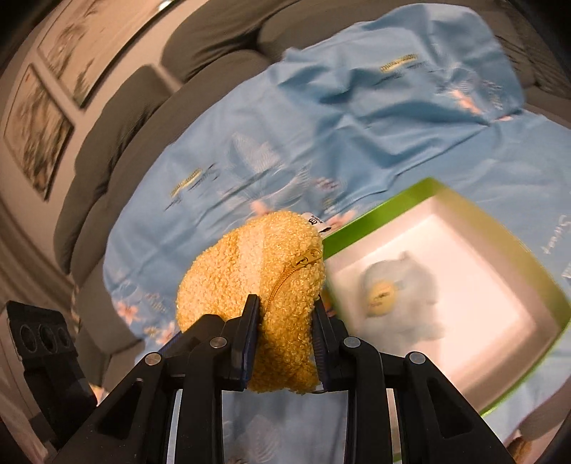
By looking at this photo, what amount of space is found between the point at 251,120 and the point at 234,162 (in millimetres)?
89

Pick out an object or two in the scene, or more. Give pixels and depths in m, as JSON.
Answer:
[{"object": "green box", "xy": [375, 214], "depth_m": 0.275}, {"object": "soft toy", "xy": [400, 296], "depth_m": 0.165}, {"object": "blue floral sheet", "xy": [321, 143], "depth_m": 0.368}]

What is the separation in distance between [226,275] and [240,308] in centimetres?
2.3

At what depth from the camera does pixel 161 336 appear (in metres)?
0.585

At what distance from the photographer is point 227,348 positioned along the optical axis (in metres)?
0.075

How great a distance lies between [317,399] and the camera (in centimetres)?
21.1

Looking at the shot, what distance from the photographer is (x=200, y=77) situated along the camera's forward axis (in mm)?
462

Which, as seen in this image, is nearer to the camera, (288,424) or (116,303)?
(288,424)

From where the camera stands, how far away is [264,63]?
436 millimetres

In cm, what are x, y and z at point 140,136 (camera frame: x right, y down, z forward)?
(-45.6, -34.2, 53.0)

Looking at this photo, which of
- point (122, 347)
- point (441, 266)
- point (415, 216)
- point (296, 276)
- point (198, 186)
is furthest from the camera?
point (122, 347)

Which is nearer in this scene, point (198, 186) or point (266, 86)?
point (266, 86)

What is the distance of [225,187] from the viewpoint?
41.5 cm

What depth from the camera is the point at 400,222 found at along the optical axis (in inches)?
11.24

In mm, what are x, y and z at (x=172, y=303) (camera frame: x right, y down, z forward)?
(-332, 178, 578)

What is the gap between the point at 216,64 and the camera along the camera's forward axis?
44.8cm

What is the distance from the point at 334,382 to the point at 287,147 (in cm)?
37.3

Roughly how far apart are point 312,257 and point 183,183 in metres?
0.411
